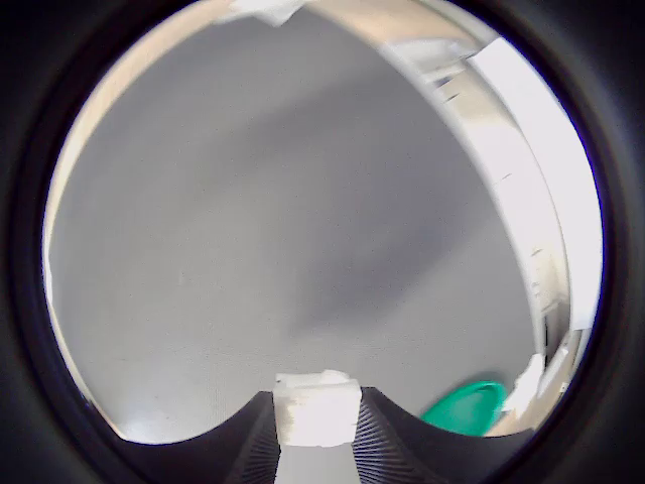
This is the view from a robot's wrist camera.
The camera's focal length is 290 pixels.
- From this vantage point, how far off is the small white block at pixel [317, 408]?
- Approximately 7.0 centimetres
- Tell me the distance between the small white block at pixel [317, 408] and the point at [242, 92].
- Approximately 13.2 centimetres
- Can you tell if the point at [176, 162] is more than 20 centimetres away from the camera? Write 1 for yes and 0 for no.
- 0
